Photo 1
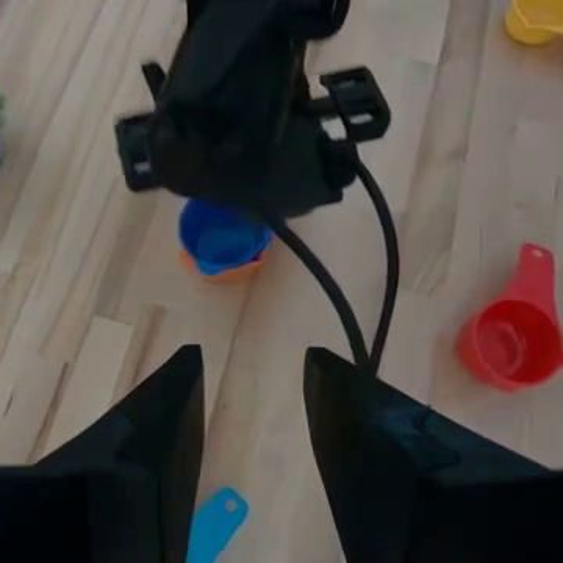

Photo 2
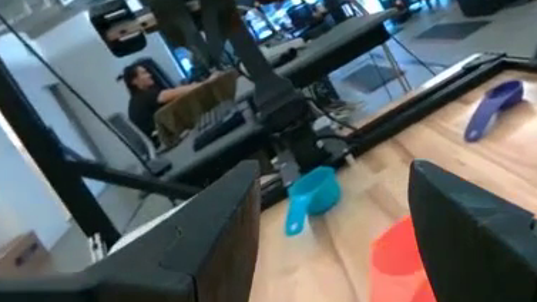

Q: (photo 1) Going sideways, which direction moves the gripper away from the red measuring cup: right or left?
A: left
